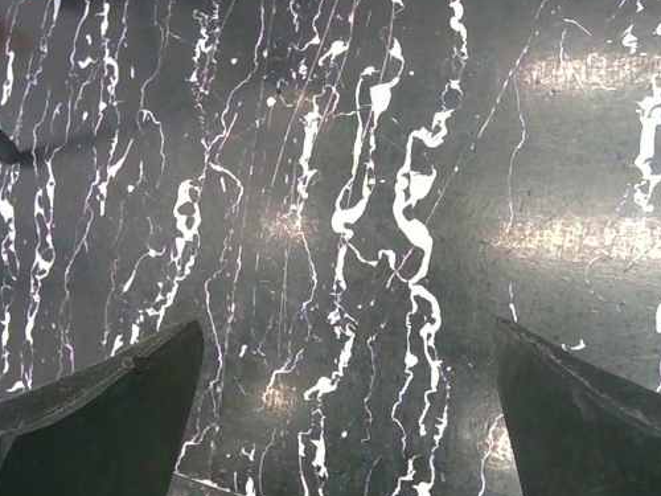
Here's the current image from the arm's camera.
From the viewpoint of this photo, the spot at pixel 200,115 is 0.381 m away.
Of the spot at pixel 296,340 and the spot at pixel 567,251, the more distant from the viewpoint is the spot at pixel 296,340.
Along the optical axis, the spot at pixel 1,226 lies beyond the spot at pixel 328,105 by 0.148 m.
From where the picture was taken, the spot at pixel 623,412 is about 0.079 m away.
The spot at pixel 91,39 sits 0.452 m from the camera.
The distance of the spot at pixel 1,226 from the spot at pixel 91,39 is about 0.187 m.
